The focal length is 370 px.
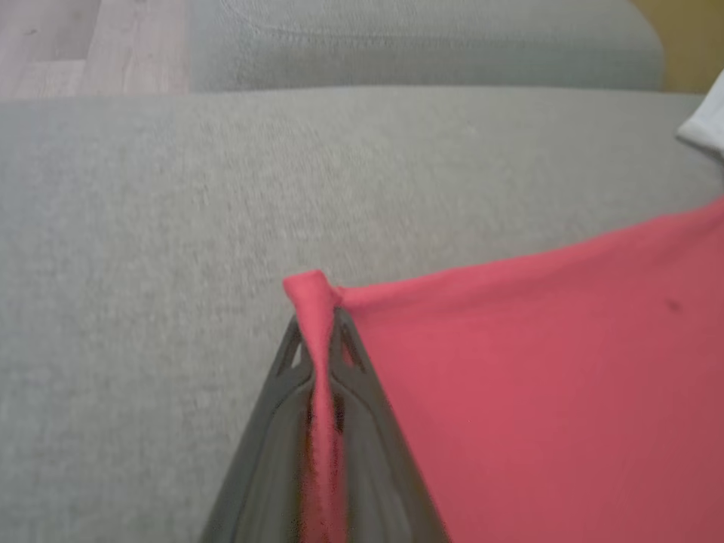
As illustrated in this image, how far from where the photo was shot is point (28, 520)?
73 millimetres

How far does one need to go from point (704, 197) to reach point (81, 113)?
0.306m

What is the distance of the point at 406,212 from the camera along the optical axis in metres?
0.151

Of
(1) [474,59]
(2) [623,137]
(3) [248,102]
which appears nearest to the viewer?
(3) [248,102]

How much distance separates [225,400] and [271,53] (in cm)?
32.2

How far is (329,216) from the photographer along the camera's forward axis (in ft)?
0.468

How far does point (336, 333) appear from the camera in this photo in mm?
91

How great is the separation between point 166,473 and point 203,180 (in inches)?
4.29

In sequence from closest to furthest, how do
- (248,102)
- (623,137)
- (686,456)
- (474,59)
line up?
(686,456)
(248,102)
(623,137)
(474,59)

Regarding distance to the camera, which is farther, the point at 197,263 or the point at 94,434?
the point at 197,263

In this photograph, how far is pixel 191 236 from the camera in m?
0.127

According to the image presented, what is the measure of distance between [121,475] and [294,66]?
0.337 m

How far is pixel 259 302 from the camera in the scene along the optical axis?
0.379 ft

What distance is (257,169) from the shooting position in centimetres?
15.5

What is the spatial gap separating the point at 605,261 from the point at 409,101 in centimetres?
12.8

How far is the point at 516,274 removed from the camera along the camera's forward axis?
0.137 metres

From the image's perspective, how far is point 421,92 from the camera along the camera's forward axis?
22.0cm

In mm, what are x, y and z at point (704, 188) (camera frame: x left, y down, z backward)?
(-169, -41, -196)

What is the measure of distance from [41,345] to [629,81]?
1.924ft

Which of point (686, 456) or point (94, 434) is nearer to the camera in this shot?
point (94, 434)

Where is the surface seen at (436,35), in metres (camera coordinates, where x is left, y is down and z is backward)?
(-0.068, -0.220, -0.357)

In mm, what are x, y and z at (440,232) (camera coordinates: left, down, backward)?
(-30, -15, -146)

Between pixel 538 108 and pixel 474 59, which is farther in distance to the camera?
pixel 474 59
